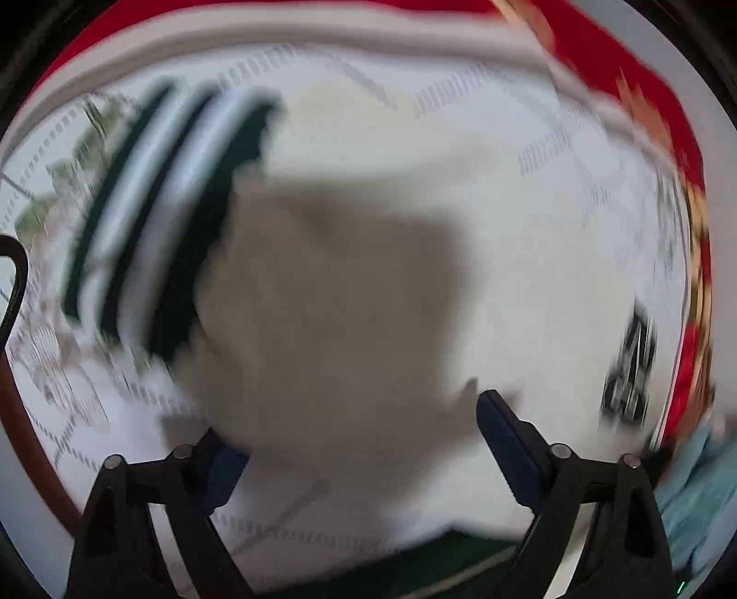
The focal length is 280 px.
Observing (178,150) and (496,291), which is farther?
(496,291)

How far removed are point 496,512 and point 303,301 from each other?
0.656 ft

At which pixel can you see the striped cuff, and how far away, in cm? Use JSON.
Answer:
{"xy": [166, 221], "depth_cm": 8.5}

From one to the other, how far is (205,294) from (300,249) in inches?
1.60

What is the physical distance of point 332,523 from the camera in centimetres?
11.9

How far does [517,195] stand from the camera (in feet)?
0.395

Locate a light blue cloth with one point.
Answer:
(699, 498)

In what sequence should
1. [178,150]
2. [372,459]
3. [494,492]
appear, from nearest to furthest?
[178,150] < [372,459] < [494,492]

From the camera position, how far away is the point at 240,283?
0.096 meters

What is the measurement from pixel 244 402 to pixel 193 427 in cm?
3.0

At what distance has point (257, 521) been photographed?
0.354ft

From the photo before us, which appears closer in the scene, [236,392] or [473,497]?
[236,392]

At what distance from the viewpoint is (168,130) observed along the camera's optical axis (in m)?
0.078

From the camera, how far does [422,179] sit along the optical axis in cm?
10.8

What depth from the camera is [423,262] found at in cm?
11.2

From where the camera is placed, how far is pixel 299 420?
0.108m

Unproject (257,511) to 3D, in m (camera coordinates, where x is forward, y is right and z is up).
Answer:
(0.108, -0.059, -0.104)

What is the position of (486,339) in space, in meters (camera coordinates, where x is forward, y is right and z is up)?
(0.125, 0.054, -0.014)

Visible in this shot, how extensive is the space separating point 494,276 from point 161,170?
15.5cm
